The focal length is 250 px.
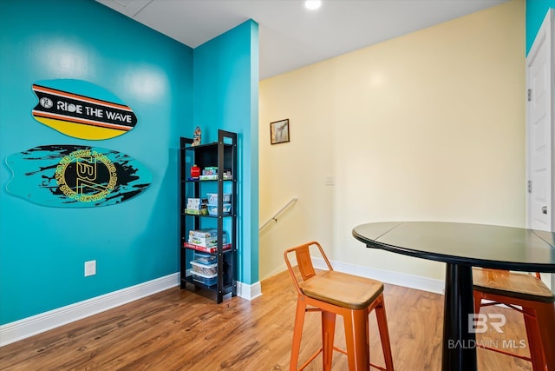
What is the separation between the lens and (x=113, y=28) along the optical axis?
2283mm

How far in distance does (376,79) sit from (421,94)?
514 millimetres

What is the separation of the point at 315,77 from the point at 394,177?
163cm

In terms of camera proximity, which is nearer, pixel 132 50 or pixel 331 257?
pixel 132 50

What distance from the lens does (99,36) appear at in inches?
86.1

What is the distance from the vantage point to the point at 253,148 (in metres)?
2.44

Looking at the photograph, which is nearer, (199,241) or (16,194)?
(16,194)

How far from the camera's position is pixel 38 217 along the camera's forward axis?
186 cm

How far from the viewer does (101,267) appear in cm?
217

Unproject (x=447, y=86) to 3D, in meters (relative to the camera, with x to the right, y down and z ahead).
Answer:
(1.64, -0.95, 2.44)

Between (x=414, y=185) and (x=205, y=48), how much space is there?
2.70 m

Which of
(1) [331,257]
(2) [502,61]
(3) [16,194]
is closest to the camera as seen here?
(3) [16,194]

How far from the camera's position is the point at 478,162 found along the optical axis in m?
2.31

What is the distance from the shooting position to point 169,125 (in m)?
2.69

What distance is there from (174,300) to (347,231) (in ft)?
6.55

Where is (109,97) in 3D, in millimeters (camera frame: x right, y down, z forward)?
(-1476, -770, 2232)

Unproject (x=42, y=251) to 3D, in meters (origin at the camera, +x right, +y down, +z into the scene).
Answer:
(-1.73, 0.49, 1.87)

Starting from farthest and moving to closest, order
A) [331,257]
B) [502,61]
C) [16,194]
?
1. [331,257]
2. [502,61]
3. [16,194]

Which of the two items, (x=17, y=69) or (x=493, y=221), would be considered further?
(x=493, y=221)

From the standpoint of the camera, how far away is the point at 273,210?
3.70m

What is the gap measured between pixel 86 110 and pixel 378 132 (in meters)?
2.81

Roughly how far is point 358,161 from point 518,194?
142 centimetres

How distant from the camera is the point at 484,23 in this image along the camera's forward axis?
89.6 inches
